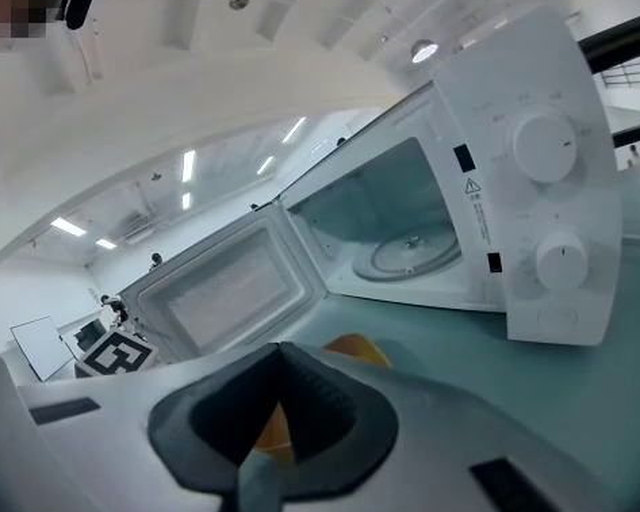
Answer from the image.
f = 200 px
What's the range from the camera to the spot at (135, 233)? 4.025 meters
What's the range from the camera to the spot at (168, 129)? 1.523 meters
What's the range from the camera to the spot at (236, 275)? 0.368 meters
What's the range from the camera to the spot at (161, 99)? 1.452 meters
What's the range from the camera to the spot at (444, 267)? 0.278 meters
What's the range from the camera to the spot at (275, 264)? 0.406 meters
